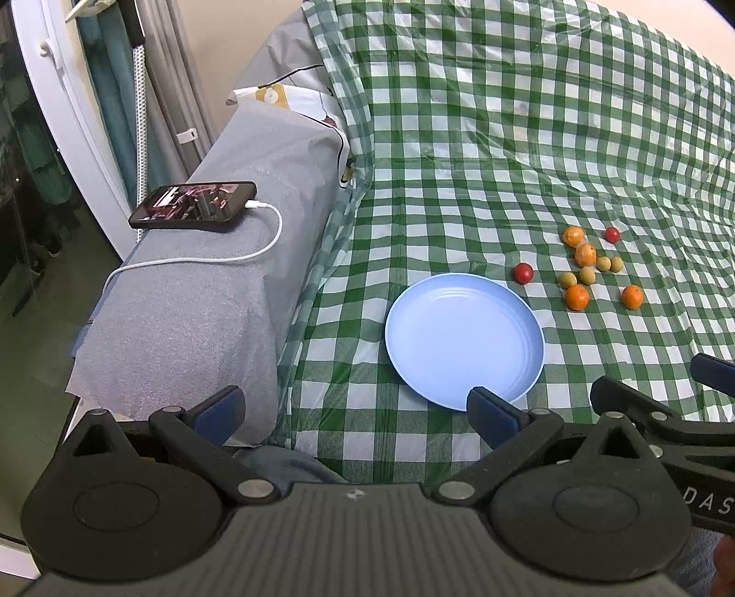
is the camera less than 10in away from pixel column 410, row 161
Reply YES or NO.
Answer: NO.
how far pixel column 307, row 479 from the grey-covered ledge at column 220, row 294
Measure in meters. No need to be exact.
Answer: About 0.19m, straight-line.
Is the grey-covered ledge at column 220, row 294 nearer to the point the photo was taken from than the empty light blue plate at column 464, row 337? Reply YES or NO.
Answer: YES.
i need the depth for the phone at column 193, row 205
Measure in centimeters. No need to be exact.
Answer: Its depth is about 34cm.
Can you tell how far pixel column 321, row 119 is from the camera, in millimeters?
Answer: Estimated at 556mm.
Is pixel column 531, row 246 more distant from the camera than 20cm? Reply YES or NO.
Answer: YES.
